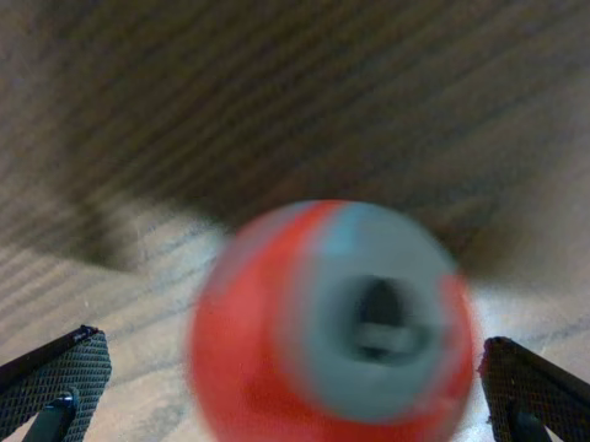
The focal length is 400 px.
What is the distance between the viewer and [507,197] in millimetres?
103

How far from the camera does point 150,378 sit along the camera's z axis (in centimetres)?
13.0

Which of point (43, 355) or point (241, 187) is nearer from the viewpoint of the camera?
point (43, 355)

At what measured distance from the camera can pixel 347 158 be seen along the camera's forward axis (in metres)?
0.10

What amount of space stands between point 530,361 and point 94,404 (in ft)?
0.32

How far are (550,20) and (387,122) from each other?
1.62 inches

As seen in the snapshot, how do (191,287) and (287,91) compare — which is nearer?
(287,91)

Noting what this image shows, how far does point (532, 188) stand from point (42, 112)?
0.13 metres

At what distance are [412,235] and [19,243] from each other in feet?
0.37

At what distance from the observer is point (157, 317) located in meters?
0.12

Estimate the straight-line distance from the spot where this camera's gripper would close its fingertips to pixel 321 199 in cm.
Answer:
4.2

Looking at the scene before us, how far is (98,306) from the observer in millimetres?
122

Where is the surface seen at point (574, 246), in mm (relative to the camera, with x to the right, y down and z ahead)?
(75, 7, 106)

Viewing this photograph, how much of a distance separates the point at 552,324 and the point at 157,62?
0.13 metres

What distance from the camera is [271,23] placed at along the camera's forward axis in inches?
3.65

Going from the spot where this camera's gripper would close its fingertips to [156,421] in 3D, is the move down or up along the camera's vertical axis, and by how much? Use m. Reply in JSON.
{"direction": "down", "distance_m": 0.035}

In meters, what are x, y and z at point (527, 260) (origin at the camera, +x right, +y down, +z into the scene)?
(0.063, 0.011, 0.108)

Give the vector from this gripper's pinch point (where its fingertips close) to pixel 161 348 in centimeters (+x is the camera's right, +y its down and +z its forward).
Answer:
(-4.1, 0.6, 3.1)

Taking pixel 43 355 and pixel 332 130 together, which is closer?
pixel 43 355

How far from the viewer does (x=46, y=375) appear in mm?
75

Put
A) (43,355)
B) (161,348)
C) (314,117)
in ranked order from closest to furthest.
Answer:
1. (43,355)
2. (314,117)
3. (161,348)

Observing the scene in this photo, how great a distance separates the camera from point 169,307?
0.395ft

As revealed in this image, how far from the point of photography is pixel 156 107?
0.10m

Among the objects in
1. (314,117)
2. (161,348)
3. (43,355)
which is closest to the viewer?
(43,355)

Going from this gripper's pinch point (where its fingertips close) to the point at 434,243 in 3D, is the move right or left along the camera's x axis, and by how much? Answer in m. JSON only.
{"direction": "right", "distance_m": 0.039}

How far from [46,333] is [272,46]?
11.2cm

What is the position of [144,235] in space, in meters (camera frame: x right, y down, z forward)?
(-0.043, 0.004, 0.113)
